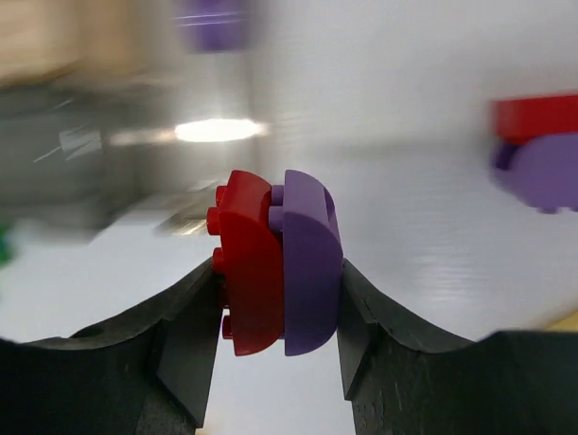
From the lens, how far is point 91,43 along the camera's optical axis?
192 mm

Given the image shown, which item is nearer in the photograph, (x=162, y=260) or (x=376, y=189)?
(x=376, y=189)

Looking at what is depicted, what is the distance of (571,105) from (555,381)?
0.198 meters

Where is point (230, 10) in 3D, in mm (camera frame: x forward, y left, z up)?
(201, 32, 112)

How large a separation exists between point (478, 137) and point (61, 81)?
225 millimetres

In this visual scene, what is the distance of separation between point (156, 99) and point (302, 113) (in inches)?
3.69

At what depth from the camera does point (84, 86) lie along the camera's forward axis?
0.764 ft

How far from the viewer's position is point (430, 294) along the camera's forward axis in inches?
9.67

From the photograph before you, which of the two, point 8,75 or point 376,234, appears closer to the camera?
point 8,75

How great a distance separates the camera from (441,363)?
0.044 m

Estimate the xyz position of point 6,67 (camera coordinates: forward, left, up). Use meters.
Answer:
(0.179, 0.136, 0.072)

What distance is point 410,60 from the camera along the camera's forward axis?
21.0 centimetres

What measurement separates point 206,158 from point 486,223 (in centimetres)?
18.2

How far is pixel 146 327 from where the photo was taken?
0.078 metres

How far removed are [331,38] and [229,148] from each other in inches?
3.54

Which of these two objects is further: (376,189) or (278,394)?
(278,394)

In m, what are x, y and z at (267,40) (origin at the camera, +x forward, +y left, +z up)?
(0.218, 0.013, 0.104)

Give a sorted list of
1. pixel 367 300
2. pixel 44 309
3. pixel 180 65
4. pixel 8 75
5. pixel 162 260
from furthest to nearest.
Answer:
pixel 44 309 > pixel 162 260 > pixel 180 65 > pixel 8 75 > pixel 367 300

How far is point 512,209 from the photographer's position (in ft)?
0.735

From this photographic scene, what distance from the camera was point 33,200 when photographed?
0.882 feet

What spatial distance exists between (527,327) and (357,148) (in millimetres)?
165

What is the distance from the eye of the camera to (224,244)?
0.115m

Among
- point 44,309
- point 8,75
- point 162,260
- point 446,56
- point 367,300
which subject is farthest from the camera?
point 44,309
